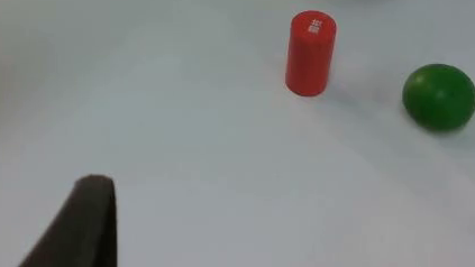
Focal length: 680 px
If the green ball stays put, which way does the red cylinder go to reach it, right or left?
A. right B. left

A

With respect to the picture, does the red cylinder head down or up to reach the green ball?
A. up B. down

B

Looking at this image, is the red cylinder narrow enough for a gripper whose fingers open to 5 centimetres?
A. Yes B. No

A

